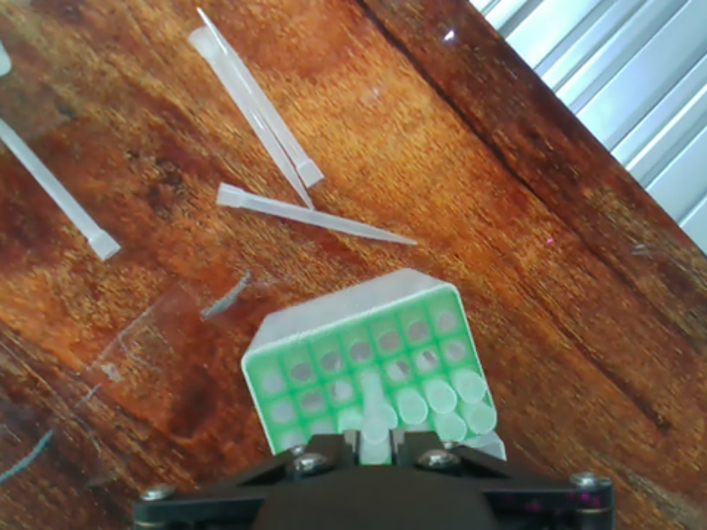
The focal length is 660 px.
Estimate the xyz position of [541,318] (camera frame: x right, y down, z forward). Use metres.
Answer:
(0.146, 0.042, 0.510)

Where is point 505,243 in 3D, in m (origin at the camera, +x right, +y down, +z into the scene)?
(0.117, -0.016, 0.507)

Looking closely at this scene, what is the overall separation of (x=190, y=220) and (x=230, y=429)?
0.157m

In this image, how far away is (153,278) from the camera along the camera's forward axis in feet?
1.618

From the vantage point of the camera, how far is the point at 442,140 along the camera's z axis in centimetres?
50.2

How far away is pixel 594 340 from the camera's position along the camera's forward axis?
513mm

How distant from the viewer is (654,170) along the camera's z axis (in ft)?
1.684

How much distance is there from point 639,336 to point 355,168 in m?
0.258

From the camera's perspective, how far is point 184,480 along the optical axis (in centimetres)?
49.8

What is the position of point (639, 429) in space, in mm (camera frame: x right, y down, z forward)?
(225, 129, 517)

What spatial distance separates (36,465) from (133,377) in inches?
3.60

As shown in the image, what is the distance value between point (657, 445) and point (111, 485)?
41.6 centimetres

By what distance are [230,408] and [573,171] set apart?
317mm

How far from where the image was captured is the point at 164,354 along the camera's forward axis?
0.495 metres

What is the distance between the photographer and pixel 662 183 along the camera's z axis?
51.4 centimetres

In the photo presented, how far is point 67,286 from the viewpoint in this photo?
0.490 m

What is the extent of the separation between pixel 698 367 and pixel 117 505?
45.5 centimetres

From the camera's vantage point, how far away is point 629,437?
51.6 centimetres
